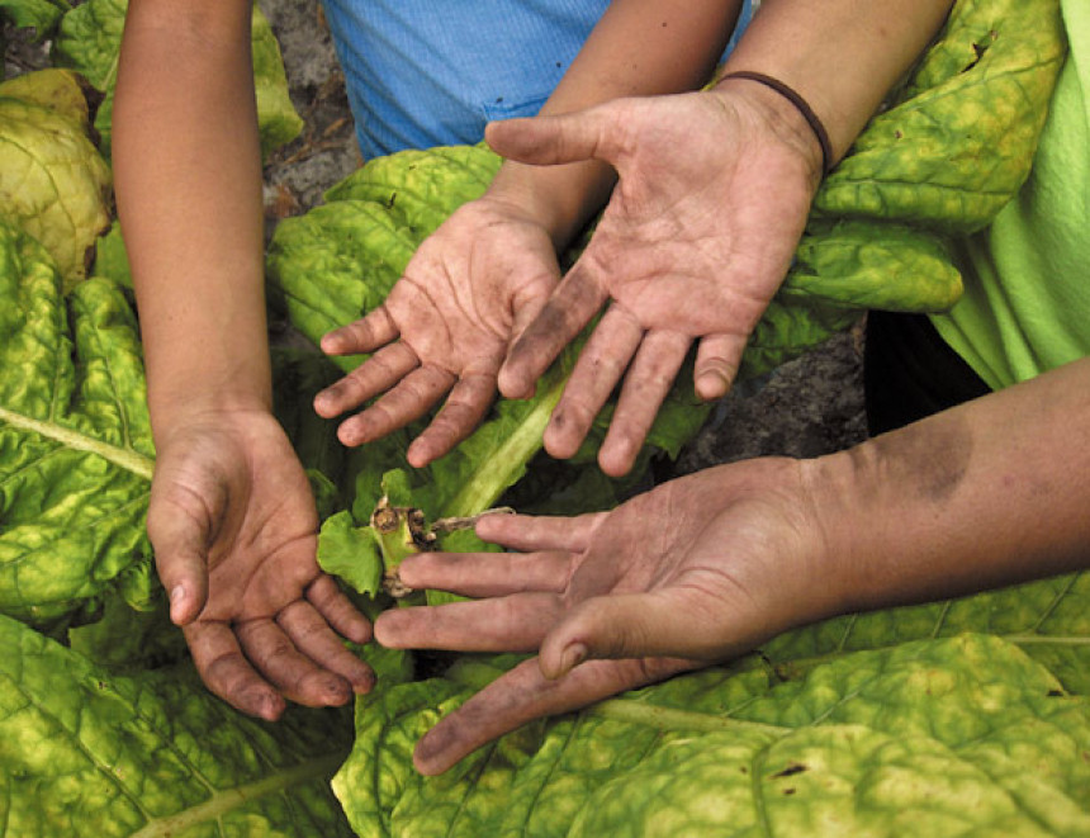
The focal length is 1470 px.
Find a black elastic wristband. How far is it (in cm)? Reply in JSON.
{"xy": [797, 105], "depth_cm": 57.4}
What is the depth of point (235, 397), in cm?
59.2
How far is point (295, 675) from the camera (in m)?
0.528
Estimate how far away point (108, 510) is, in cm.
57.4
